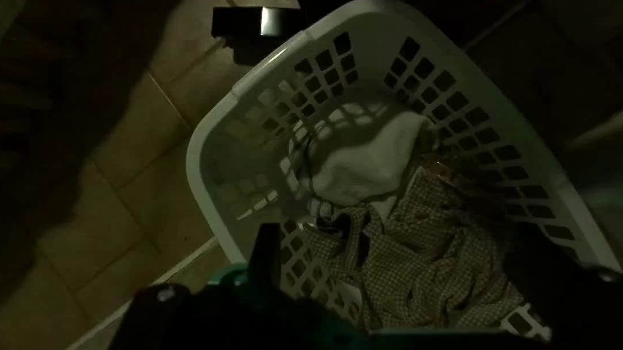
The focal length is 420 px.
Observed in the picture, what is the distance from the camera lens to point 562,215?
0.541 meters

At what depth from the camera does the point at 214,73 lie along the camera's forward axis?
1234mm

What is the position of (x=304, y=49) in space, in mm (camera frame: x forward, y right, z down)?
(519, -9, -154)

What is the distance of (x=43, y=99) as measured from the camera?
1286 mm

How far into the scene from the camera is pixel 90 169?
1.267 metres

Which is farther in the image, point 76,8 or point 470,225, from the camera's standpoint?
point 76,8

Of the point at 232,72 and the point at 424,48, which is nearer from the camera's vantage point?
the point at 424,48

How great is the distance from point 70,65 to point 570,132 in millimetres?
1338

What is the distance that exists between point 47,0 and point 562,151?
4.404 ft

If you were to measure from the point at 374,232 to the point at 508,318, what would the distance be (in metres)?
0.259

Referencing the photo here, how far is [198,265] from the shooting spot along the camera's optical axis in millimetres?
809

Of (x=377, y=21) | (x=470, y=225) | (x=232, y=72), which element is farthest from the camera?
(x=232, y=72)

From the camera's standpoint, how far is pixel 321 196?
0.703 m

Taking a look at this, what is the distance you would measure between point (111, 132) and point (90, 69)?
0.206m

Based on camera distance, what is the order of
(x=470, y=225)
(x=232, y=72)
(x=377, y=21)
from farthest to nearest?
1. (x=232, y=72)
2. (x=470, y=225)
3. (x=377, y=21)

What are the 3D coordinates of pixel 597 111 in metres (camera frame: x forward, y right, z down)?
(0.716, 0.490, -0.110)

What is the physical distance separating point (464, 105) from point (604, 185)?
199mm

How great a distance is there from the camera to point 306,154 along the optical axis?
0.709 m

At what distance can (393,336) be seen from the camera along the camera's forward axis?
0.094 metres

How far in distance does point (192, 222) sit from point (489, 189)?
0.842m

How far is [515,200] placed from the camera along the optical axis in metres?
0.620

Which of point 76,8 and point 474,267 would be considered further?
point 76,8

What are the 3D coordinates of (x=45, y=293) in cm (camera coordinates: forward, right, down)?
(128.2, -81.1, 36.1)
